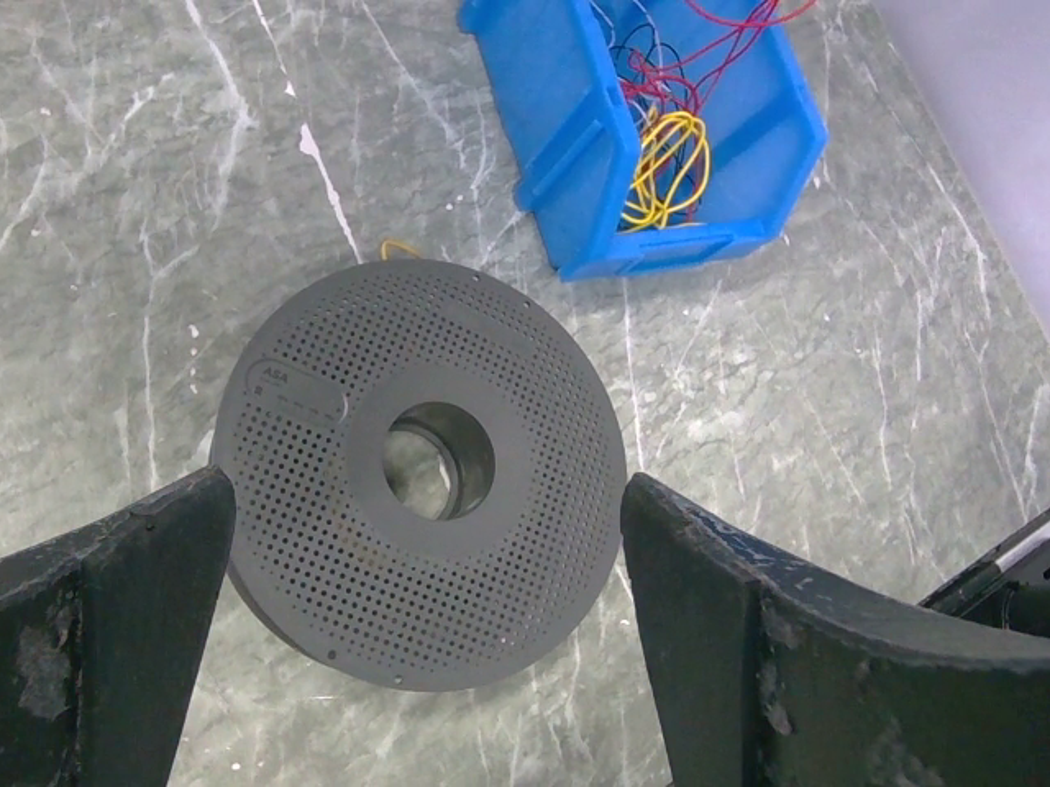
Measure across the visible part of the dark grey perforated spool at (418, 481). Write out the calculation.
Actual size ≈ 19.5 cm
Endpoints: (418, 261), (418, 689)
Apparent size = 689 - 261 = 428 px
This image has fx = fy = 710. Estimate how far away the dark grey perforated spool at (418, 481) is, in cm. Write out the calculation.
Depth = focal length * actual size / apparent size = 710 * 19.5 / 428 = 32.3 cm
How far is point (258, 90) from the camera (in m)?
0.416
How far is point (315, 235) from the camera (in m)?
0.404
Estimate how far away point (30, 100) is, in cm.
36.6
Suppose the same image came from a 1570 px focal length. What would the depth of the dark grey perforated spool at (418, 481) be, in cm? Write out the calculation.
Depth = focal length * actual size / apparent size = 1570 * 19.5 / 428 = 71.5 cm
